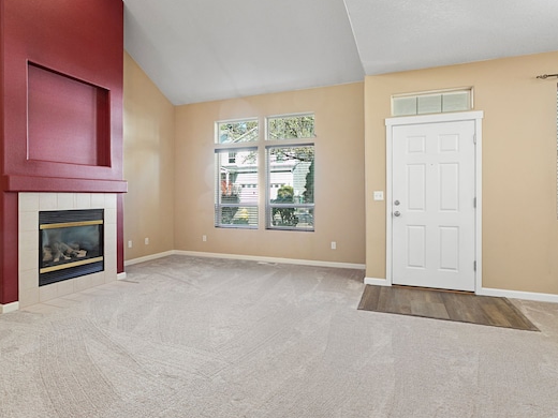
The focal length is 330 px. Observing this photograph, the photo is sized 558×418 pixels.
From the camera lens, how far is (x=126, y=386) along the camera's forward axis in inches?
79.3

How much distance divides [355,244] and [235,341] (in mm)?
3289

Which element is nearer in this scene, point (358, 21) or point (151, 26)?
point (358, 21)

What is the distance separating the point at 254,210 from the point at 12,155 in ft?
12.5

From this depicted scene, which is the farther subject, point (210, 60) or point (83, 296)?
point (210, 60)

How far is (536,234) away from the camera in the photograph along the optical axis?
394 centimetres

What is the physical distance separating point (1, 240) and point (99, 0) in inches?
129

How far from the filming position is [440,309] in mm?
3584

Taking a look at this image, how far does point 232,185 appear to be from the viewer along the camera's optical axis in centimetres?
647

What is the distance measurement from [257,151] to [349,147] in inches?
67.5

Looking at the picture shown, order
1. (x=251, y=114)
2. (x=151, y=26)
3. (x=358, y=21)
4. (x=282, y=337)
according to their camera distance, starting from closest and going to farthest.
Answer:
(x=282, y=337), (x=358, y=21), (x=151, y=26), (x=251, y=114)

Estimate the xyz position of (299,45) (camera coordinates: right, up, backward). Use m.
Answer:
(0.30, 2.39, -4.84)

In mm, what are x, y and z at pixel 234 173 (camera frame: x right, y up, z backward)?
(-875, 701, -6438)

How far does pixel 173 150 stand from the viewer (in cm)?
675

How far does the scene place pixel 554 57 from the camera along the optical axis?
3.83m

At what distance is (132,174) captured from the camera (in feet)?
18.7

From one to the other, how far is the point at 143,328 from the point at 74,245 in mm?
1893

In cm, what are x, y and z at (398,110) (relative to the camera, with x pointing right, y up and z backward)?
(156, 129, -443)

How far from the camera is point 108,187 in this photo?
438 cm

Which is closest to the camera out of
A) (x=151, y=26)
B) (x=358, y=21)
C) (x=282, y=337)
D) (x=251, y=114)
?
(x=282, y=337)

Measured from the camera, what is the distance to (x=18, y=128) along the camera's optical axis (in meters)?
3.33

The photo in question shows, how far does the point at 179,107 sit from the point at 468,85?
5103mm

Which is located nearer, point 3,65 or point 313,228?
point 3,65
